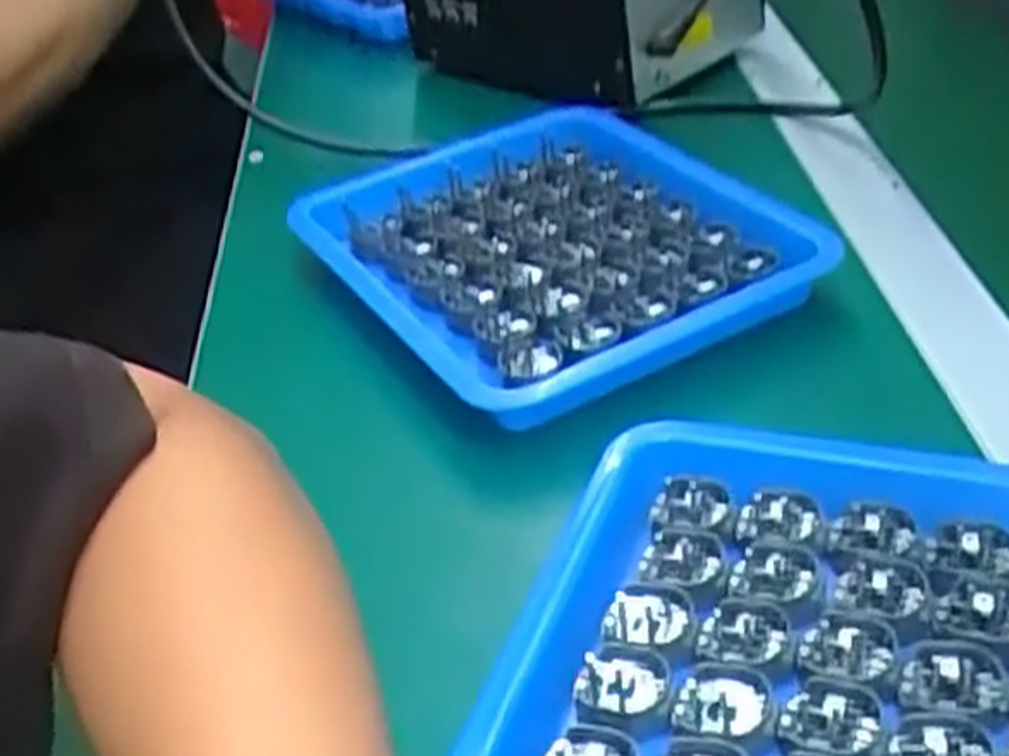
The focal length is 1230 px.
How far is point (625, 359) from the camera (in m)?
0.542
